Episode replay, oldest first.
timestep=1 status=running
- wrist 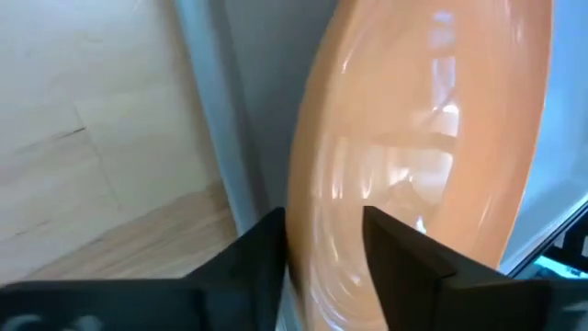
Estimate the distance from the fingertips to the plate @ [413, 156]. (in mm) 70
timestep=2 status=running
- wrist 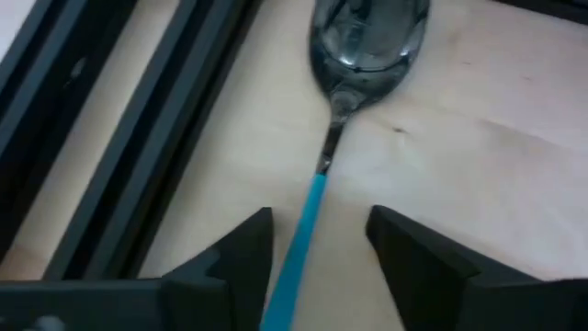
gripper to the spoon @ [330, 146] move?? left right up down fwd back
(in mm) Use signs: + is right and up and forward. [1, 28, -1]
